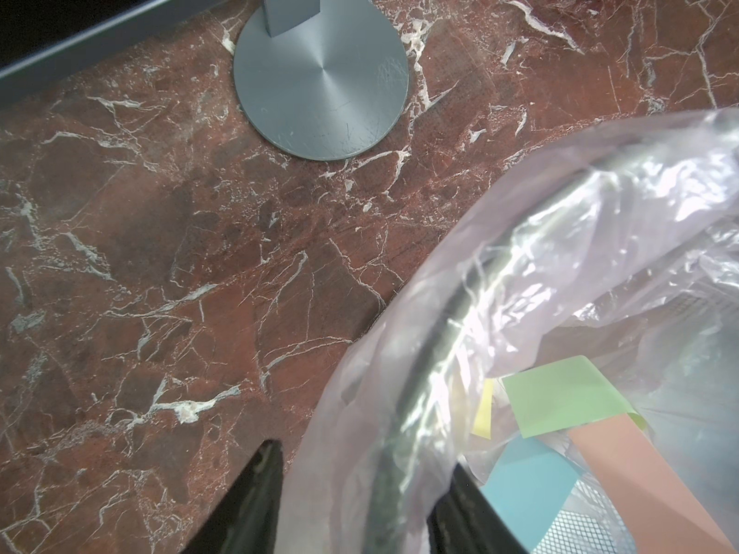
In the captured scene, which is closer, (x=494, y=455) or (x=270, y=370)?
(x=494, y=455)

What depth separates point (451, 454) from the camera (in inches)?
2.75

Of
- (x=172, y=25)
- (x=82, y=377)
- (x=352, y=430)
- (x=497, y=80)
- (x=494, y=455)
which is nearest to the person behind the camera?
(x=352, y=430)

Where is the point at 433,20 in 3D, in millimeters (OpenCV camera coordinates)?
(77, -297, 387)

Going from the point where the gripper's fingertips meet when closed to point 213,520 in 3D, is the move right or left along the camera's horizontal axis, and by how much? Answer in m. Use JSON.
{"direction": "left", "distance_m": 0.027}

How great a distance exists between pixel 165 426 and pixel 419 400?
338 mm

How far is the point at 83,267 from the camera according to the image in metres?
0.303

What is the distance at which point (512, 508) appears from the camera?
246 millimetres

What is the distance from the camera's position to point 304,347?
0.327 meters

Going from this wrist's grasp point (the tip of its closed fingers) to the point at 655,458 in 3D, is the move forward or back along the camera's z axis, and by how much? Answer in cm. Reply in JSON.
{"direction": "forward", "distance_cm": 7.7}

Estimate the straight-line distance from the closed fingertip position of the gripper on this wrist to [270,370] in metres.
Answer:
0.249

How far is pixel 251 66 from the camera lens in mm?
335

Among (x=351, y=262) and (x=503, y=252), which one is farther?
(x=351, y=262)

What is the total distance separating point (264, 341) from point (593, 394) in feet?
0.909

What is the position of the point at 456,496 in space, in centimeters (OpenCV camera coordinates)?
(1.9, 4.6, 7.2)

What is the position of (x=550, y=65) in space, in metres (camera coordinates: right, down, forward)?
(0.227, -0.250, 0.403)

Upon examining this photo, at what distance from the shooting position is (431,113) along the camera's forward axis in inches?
14.74

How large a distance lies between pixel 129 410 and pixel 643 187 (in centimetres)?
40.5

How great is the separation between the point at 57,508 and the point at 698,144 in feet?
1.617

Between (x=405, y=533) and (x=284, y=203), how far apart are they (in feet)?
1.047

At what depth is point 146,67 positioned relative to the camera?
1.088ft

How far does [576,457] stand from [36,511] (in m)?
0.475

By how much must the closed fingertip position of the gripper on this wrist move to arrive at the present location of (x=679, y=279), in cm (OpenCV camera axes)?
(14.2, -4.9, 5.0)

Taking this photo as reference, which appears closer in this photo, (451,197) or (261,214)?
(261,214)

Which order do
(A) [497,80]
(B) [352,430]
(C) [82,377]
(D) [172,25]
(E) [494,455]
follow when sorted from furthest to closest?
(A) [497,80]
(C) [82,377]
(E) [494,455]
(D) [172,25]
(B) [352,430]

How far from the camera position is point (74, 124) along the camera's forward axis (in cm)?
31.5

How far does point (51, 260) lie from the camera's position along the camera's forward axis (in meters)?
0.299
